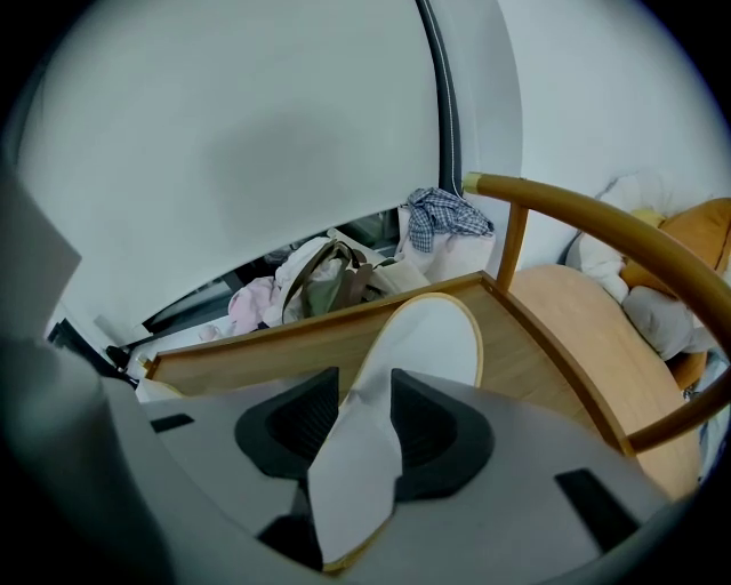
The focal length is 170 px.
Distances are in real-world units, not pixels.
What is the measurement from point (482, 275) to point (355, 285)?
0.780 feet

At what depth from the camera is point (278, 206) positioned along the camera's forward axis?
1.546 ft

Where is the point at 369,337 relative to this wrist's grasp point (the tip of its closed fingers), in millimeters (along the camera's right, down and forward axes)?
(10, 4, 85)

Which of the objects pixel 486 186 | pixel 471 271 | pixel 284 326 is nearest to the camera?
pixel 486 186

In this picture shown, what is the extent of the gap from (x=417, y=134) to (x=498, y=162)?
0.266 m

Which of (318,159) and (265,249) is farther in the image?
(265,249)

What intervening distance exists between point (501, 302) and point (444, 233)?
30.0cm

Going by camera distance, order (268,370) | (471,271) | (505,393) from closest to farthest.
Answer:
(505,393), (268,370), (471,271)

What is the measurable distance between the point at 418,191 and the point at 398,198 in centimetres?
8.7

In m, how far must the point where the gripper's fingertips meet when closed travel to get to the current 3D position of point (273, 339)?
0.159

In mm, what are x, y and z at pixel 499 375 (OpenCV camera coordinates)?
(118, 78, 121)

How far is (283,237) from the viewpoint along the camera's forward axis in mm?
541

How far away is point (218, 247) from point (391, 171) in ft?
2.085

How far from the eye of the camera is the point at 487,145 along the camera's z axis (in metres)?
0.319

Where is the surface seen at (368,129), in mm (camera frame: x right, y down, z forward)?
(5, -454, 393)

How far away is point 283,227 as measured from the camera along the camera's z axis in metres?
0.520

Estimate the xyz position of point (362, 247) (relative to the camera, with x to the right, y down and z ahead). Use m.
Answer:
(-0.014, -0.132, 0.554)

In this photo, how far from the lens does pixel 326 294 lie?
443 mm

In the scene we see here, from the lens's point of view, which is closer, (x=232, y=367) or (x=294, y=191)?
(x=232, y=367)

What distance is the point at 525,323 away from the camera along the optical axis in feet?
0.470

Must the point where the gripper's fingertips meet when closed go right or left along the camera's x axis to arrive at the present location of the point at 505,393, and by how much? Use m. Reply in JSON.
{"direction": "right", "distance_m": 0.123}

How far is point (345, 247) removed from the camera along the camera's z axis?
18.10 inches

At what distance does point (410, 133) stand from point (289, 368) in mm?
661

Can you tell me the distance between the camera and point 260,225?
1.608 feet

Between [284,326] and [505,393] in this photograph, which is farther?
[284,326]

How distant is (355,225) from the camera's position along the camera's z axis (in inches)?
30.77

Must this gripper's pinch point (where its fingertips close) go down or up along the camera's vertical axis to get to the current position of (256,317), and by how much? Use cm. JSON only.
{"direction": "down", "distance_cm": 5.3}
